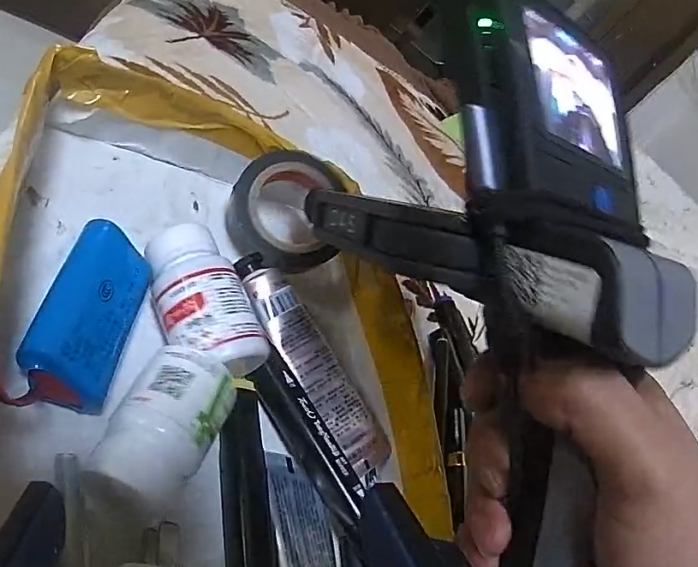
Query: Measured from the camera, is the spot at pixel (593, 383) farther than the spot at pixel (283, 92)?
Result: no
Query: From this vantage point, how far off is the spot at pixel (16, 43)? Answer in centimetres.
Result: approximately 87.4 centimeters
Query: Let me know how far beyond the spot at pixel (486, 496) the spot at pixel (249, 162) sits along the viewing direction. Answer in centimetres.
Result: approximately 11.4 centimeters
Query: What's the depth of the spot at pixel (248, 520) in this frame? Answer in centimetres.
Result: approximately 16.8 centimeters
